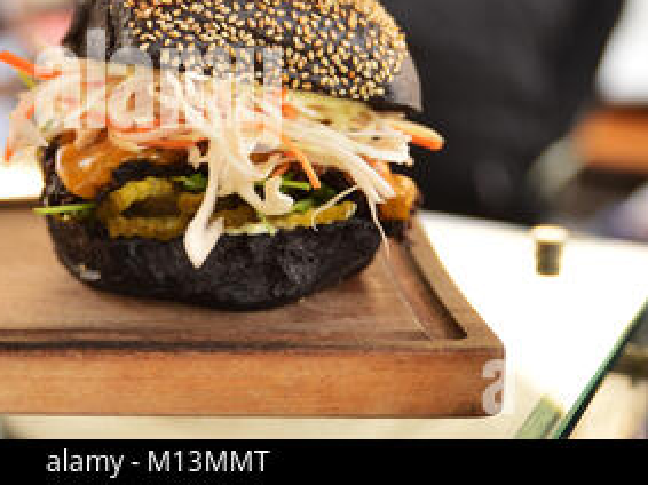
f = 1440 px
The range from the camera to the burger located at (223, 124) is 0.408 m.
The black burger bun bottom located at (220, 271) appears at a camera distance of 0.414 m.
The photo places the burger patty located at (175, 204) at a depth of 0.419 m.
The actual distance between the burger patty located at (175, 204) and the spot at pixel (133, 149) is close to 0.020 m.
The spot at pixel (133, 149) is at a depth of 0.418 m.
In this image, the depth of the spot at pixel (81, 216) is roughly 0.427 m.
